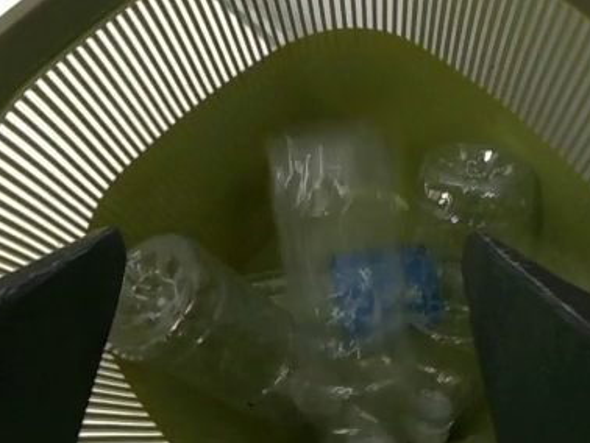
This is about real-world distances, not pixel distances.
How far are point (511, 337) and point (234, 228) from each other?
319 millimetres

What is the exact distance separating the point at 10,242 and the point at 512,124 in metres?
0.250

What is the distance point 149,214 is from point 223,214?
0.067m

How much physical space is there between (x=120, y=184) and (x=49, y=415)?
0.217 m

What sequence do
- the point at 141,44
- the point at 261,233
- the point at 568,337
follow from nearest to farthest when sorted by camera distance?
the point at 568,337, the point at 141,44, the point at 261,233

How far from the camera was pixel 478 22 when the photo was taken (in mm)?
280

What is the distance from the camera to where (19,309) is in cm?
10.3

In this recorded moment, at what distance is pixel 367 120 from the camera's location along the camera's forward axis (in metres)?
0.389

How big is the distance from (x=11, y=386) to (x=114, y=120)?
8.35 inches

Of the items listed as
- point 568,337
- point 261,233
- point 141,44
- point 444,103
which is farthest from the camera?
point 261,233

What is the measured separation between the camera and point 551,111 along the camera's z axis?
0.288 meters

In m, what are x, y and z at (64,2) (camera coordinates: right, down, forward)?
(-0.090, -0.086, 0.235)

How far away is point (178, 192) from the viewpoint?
36.0 centimetres

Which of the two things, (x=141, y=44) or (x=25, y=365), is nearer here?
(x=25, y=365)

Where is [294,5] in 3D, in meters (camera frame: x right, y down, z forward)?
(-0.001, -0.113, 0.313)

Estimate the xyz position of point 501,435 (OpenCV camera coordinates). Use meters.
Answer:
(0.041, 0.042, 0.123)

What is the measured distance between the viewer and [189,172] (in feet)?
1.172

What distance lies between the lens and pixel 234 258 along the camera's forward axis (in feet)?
1.457

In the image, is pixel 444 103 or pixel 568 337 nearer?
pixel 568 337

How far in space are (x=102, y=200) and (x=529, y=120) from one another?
0.222m

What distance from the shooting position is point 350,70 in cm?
35.7

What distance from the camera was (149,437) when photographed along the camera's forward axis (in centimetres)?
26.3

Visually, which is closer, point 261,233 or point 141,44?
point 141,44
